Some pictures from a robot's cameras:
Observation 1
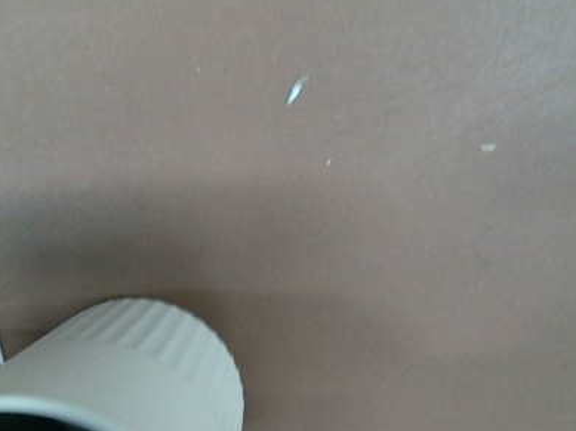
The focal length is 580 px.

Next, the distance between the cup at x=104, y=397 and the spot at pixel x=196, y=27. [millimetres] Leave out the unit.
128

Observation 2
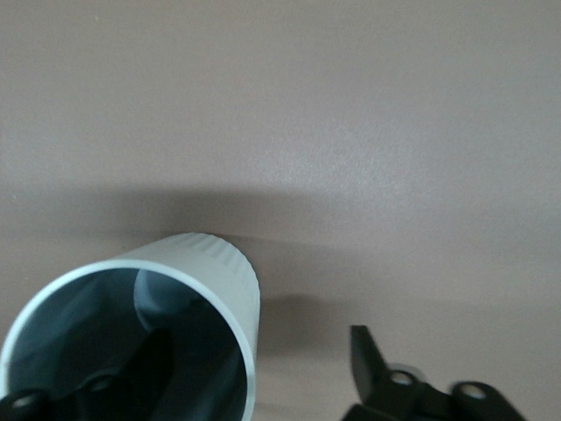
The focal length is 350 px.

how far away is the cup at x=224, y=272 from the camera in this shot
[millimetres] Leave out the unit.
149

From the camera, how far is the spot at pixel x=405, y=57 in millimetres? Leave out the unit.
195

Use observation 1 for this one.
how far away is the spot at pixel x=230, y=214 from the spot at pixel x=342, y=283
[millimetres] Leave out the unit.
48

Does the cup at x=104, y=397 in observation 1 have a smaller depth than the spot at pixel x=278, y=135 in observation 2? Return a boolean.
true

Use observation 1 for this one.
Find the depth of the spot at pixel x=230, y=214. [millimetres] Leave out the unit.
208

